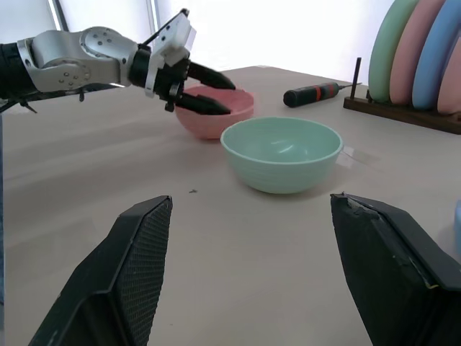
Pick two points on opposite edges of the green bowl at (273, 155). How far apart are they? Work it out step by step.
Real span ≈ 10.7 cm
Endpoints: (227, 155), (337, 155)
Span in pixels = 337 - 227 = 110 px
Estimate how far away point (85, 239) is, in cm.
26.2
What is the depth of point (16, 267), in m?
0.235
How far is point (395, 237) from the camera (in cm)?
6.7
